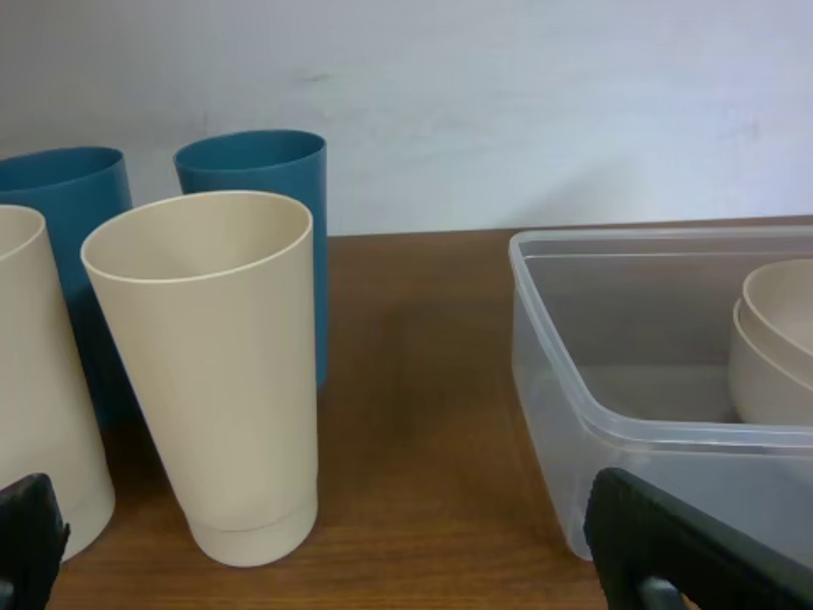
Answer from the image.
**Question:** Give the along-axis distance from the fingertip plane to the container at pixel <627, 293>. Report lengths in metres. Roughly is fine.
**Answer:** Looks like 0.26m.

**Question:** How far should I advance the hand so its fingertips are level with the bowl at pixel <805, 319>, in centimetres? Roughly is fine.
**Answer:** 23cm.

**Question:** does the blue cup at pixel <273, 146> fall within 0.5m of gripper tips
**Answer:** Yes.

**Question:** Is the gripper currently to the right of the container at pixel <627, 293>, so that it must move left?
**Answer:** No.

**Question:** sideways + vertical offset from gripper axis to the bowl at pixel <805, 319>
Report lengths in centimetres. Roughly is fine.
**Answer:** Shift 30cm to the right and 9cm down.

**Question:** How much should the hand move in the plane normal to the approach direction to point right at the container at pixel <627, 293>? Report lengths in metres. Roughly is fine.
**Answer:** Shift 0.20m to the right and 0.08m down.

